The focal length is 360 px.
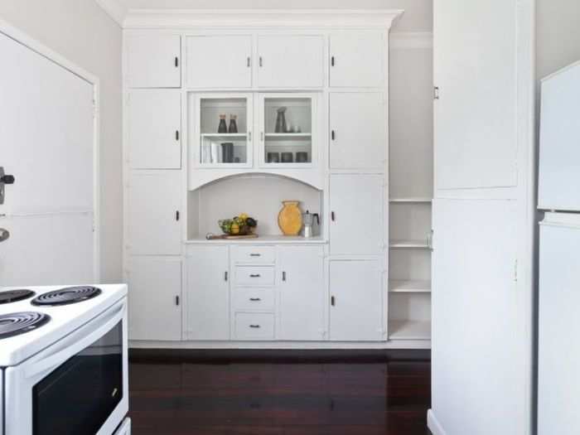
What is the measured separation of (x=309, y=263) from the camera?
9.74ft

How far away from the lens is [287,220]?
3.30 metres

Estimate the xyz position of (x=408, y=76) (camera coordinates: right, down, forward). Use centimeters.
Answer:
(110, -132, 336)

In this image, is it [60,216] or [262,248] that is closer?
[60,216]

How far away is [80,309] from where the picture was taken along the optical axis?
106 cm

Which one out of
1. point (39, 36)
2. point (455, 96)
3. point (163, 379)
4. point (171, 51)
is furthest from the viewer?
point (171, 51)

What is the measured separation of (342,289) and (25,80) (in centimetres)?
249

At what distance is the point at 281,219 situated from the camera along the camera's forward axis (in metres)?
3.32

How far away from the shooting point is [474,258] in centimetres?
152

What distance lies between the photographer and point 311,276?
2.96m

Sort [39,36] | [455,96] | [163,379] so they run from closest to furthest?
[455,96]
[39,36]
[163,379]

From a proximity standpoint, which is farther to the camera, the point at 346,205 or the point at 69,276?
the point at 346,205

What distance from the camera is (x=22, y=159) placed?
1886 mm

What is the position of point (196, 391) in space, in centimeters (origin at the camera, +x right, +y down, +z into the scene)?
(-61, 114, 236)

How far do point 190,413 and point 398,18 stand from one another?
330 cm

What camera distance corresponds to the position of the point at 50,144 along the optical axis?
2111 mm

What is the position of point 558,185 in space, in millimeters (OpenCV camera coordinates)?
(794, -95, 1061)

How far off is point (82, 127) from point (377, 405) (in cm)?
262

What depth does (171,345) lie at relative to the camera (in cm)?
301

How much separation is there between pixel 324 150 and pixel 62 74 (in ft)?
6.17

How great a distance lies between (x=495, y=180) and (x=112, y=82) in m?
2.77

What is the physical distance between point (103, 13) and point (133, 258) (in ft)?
6.20

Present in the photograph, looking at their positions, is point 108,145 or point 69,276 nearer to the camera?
point 69,276
